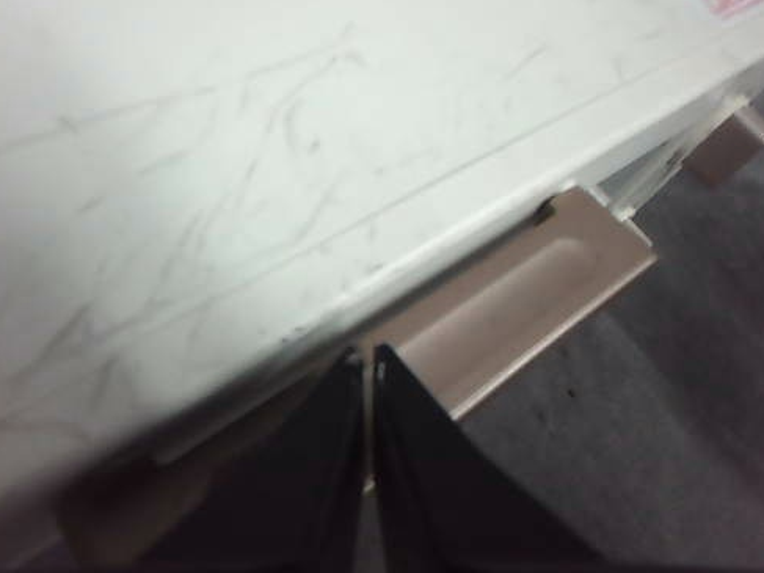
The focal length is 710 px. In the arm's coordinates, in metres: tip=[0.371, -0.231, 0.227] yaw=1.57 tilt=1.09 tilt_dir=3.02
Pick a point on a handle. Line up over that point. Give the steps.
Handle: at (523, 299)
Going straight down, the gripper lands at: (369, 341)
Offset right in the picture ≈ 0.035 m
Offset up in the picture ≈ 0.018 m
Picture right, in the arm's axes = (cos(yaw), sin(yaw)) = (cos(1.57), sin(1.57)) = (0.001, 1.000)
Picture up, in the arm's axes = (-sin(yaw), cos(yaw)) = (-1.000, 0.001)
Move = offset right × picture right + offset up × picture up = 0.035 × (0.001, 1.000) + 0.018 × (-1.000, 0.001) = (-0.018, 0.035) m
New position = tip + move = (0.371, -0.231) + (-0.018, 0.035) = (0.353, -0.196) m
Length of the move = √((-0.018)² + 0.035²) = 0.039 m
Already lined up (within 0.02 m)? 0.039 ≥ 0.02, so no
